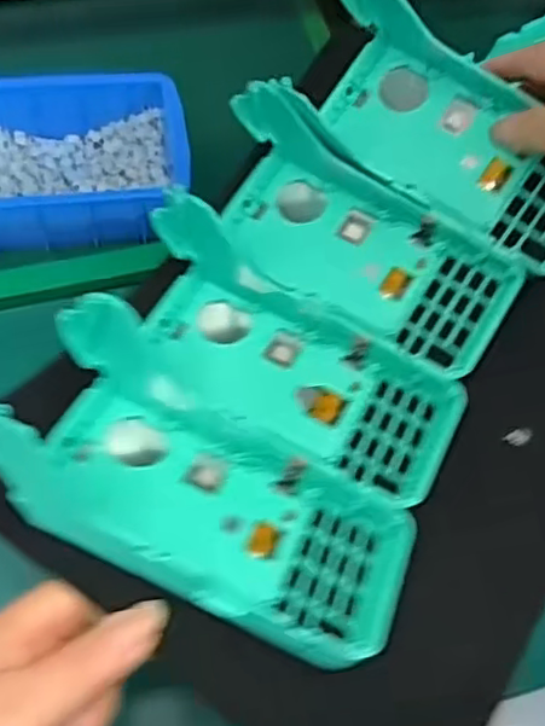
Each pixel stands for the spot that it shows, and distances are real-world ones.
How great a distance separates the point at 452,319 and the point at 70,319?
0.19 m

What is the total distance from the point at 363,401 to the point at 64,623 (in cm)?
17.0

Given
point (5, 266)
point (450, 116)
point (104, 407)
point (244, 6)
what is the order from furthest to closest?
point (244, 6) > point (5, 266) > point (450, 116) > point (104, 407)

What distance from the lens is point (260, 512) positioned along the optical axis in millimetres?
331

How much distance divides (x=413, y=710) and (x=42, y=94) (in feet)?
1.36

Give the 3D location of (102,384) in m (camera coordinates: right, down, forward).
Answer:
(-0.077, 0.010, 0.347)

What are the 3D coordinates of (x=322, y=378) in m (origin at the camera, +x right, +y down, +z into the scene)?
(0.024, 0.008, 0.380)

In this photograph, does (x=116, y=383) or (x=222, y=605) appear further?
(x=116, y=383)

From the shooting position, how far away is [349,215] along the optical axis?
417mm

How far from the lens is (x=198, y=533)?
318 mm

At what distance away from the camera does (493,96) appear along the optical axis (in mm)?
409

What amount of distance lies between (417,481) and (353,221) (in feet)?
0.49

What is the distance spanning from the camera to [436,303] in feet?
1.31

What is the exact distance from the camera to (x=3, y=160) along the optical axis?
484mm

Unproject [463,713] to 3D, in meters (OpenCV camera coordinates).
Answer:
(0.076, 0.140, 0.310)

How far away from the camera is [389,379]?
38.6cm

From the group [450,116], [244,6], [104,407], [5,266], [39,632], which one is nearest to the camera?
[39,632]

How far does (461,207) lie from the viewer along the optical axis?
0.41 m

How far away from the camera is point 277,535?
1.068 ft

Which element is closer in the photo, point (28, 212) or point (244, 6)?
point (28, 212)

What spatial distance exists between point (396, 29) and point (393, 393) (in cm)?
20.1

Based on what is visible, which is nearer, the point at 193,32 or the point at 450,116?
the point at 450,116

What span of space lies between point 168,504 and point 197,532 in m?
0.02
